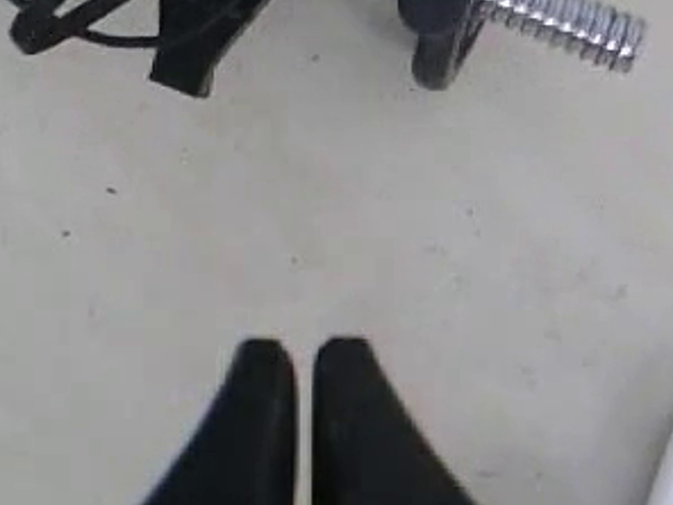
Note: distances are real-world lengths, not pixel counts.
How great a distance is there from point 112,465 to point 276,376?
332mm

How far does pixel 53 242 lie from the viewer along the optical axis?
17.41 inches

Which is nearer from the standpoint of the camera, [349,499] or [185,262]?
[349,499]

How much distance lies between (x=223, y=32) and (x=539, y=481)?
22.2 centimetres

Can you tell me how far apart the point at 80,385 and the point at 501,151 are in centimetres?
19.8

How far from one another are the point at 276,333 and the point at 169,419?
5.2 centimetres

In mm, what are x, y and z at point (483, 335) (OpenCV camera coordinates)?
(59, 33, 458)

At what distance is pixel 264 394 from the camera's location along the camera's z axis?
0.337 feet

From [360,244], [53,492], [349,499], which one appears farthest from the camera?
[360,244]

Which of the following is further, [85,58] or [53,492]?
[85,58]

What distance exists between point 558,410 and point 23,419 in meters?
0.204

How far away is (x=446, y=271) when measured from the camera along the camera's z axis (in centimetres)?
46.3

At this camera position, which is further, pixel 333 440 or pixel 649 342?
pixel 649 342

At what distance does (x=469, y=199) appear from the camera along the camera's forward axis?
47.4cm

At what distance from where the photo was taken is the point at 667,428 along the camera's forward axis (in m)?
0.459

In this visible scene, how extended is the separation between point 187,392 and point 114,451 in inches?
1.32

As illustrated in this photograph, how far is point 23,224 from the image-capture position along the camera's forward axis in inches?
17.41

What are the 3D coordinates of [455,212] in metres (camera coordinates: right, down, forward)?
(0.050, -0.017, 0.471)

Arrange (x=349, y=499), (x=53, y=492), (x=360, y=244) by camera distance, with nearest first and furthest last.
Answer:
(x=349, y=499)
(x=53, y=492)
(x=360, y=244)

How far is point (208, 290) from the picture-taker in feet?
1.463

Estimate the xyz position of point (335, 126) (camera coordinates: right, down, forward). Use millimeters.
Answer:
(0, -54, 474)

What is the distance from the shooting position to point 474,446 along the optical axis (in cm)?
44.5

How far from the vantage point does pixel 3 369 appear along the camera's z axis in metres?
0.426
